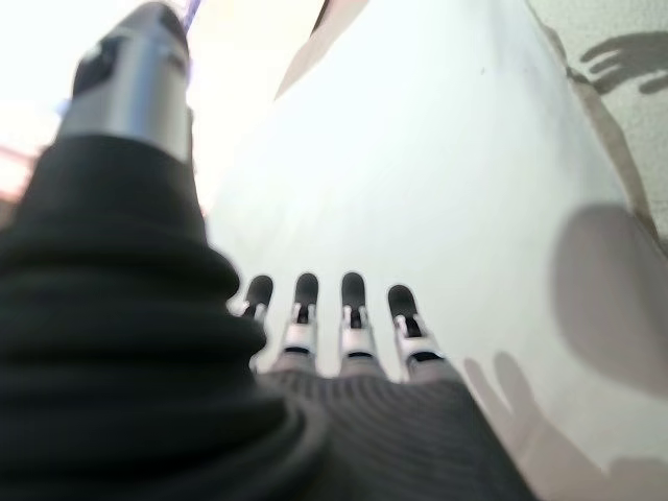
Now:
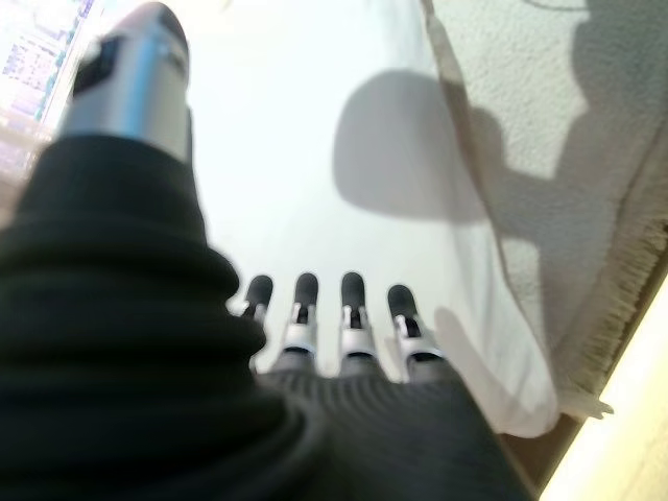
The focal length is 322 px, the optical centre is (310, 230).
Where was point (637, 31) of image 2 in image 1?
out of view
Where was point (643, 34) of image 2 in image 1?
out of view
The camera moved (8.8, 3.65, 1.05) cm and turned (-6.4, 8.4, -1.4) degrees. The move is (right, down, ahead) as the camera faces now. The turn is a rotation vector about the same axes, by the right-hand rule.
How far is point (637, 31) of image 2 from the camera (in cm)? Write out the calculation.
Same point in image 1: out of view, so can't triangulate
Depth ≈ 29.6 cm
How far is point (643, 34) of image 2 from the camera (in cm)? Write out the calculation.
Same point in image 1: out of view, so can't triangulate
Depth ≈ 29.6 cm
